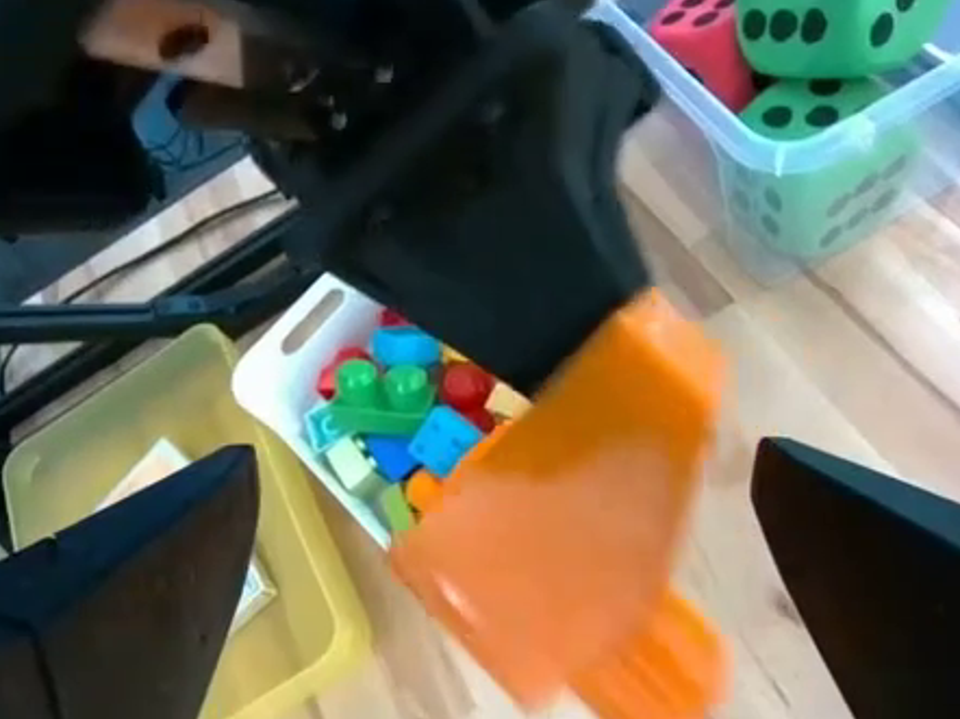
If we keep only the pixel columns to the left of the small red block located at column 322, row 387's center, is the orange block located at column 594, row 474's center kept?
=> No
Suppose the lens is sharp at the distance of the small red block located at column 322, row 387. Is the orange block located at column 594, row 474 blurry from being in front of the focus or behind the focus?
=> In front of the focus
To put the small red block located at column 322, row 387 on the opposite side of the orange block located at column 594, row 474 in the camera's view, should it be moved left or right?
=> Right
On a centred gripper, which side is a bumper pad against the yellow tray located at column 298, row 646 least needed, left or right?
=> Right
